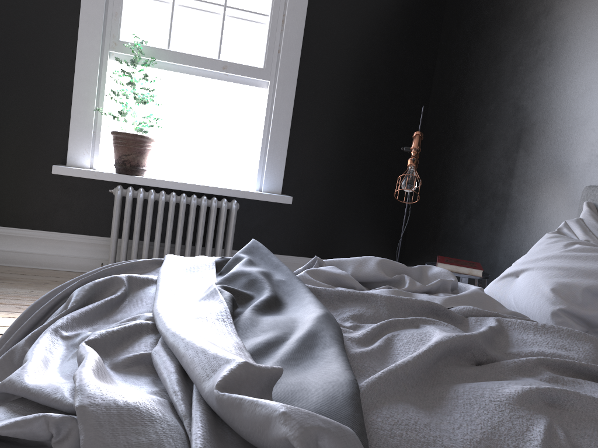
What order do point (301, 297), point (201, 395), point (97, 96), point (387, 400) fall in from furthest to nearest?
point (97, 96)
point (301, 297)
point (387, 400)
point (201, 395)

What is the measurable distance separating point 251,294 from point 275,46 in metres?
3.45

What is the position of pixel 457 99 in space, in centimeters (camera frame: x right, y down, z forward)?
(142, -121, 464)

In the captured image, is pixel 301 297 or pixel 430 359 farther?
pixel 301 297

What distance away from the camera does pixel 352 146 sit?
16.5 ft

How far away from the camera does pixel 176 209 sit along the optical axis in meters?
4.70

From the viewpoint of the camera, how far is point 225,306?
57.1 inches

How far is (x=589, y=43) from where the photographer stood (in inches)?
126

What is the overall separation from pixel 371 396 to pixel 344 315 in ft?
2.31

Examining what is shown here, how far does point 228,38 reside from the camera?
4508mm

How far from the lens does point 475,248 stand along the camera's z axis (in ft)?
13.5

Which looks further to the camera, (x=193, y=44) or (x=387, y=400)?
(x=193, y=44)

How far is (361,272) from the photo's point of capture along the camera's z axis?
7.27ft

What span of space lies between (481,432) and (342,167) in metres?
4.09

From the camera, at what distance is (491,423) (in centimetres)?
110

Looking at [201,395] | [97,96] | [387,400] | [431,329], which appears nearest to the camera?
[201,395]

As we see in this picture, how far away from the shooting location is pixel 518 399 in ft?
3.89

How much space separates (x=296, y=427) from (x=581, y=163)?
3.05 m

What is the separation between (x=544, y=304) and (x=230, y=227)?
2804mm

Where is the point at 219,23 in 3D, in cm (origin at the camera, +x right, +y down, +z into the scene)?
(-68, -182, 447)

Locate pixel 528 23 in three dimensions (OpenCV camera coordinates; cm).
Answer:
(169, -155, 380)

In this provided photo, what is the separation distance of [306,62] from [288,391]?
420 centimetres

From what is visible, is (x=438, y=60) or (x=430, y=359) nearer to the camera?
(x=430, y=359)
